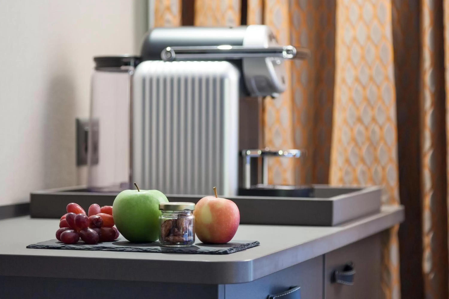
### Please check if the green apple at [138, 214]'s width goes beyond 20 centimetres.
Nope

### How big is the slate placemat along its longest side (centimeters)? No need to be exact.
31 centimetres

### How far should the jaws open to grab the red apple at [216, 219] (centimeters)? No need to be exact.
6 centimetres

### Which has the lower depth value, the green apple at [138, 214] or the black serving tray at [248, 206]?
The green apple

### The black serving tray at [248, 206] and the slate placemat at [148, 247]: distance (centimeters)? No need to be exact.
39 centimetres

